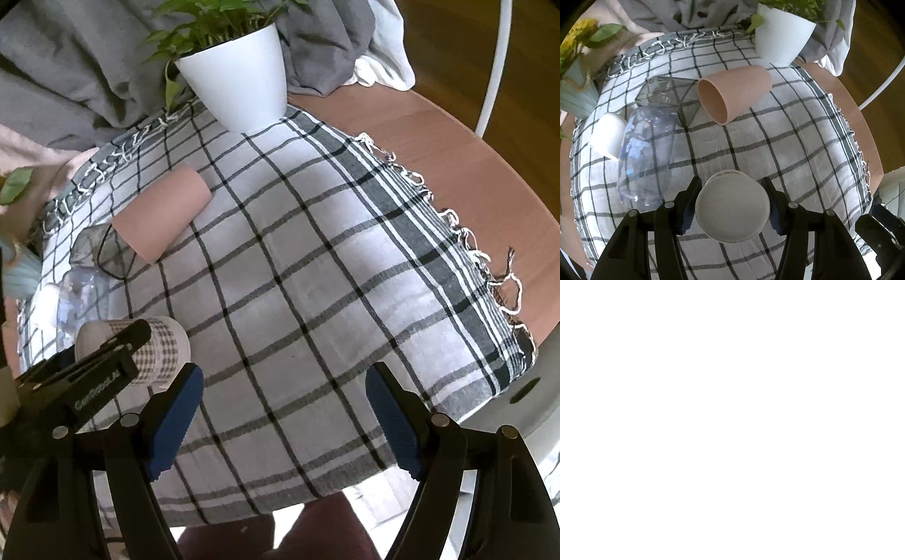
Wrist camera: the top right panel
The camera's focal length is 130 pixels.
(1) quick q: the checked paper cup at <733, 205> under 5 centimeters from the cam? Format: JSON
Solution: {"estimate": false}
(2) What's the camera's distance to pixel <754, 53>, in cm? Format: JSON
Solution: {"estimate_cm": 29.0}
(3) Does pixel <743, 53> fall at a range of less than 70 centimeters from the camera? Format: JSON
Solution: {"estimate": true}
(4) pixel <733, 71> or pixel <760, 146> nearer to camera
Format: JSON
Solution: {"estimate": "pixel <733, 71>"}
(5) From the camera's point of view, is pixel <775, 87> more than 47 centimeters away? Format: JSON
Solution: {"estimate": false}
